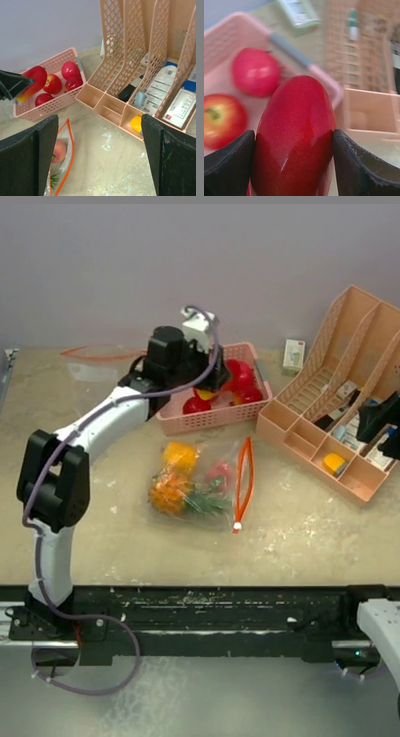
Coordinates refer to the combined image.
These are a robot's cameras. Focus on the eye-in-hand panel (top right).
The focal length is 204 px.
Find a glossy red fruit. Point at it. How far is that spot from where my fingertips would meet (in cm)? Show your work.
Where the fingertips would meet: at (294, 133), depth ≈ 14.8 cm
Glossy red fruit: at (292, 140), depth ≈ 12.0 cm
Forward = object depth − fingertip depth = 12.0 − 14.8 = -2.8 cm
Right of the fingertips ≈ 0.1 cm
Down from the fingertips ≈ -0.1 cm
Total distance = √(forward² + right² + down²) = √((-2.8)² + 0.1² + (-0.1)²) = 2.8 cm
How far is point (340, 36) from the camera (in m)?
0.448
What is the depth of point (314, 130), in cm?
12.7
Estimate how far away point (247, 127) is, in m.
0.324
